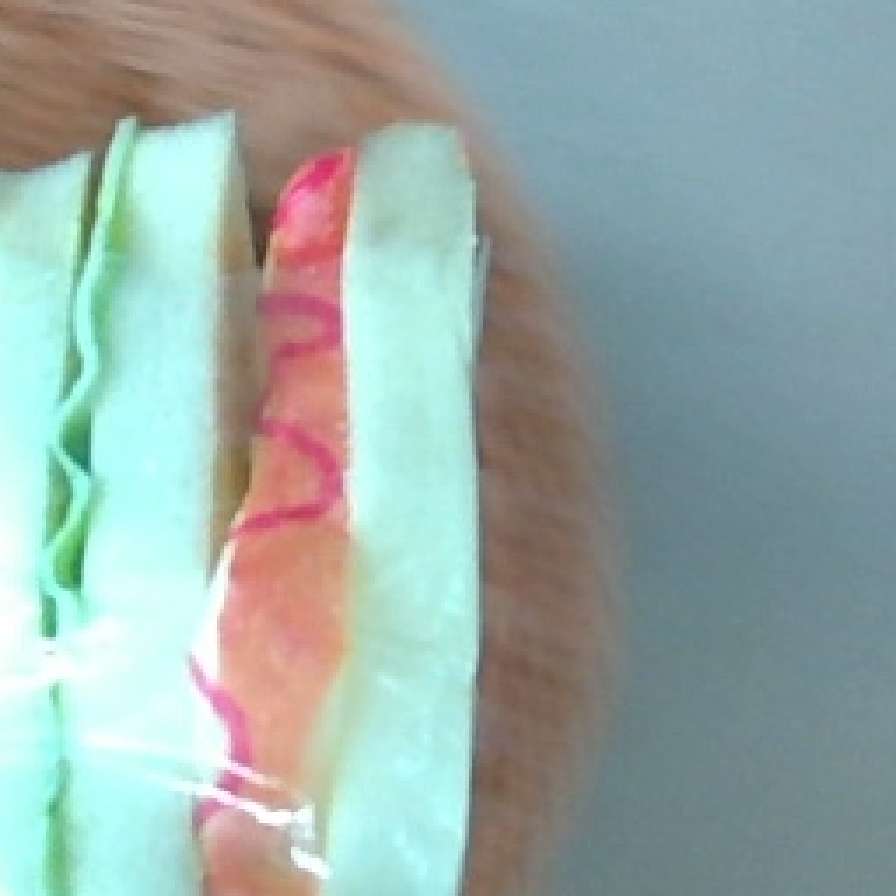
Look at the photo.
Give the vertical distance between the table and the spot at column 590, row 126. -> about 0.0 centimetres
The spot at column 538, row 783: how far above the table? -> about 5.8 centimetres
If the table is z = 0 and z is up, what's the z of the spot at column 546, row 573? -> about 5.7 centimetres
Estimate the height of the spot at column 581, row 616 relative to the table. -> about 5.7 centimetres
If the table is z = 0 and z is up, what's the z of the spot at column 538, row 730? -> about 5.7 centimetres
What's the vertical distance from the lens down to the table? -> about 27.1 centimetres
